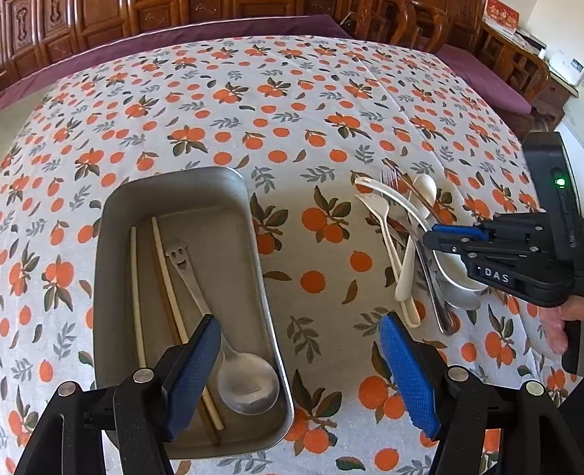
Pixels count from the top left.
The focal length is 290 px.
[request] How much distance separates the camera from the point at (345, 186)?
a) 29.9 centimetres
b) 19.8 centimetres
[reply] a
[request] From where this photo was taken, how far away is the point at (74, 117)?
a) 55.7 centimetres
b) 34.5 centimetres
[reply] b
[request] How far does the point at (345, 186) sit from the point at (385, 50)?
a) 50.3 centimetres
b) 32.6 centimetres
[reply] a
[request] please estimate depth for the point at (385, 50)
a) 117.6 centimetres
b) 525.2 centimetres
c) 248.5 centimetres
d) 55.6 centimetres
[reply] d
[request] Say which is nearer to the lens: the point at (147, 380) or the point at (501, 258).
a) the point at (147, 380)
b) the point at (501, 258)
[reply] a
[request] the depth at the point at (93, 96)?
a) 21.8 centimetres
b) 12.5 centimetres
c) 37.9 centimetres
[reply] c
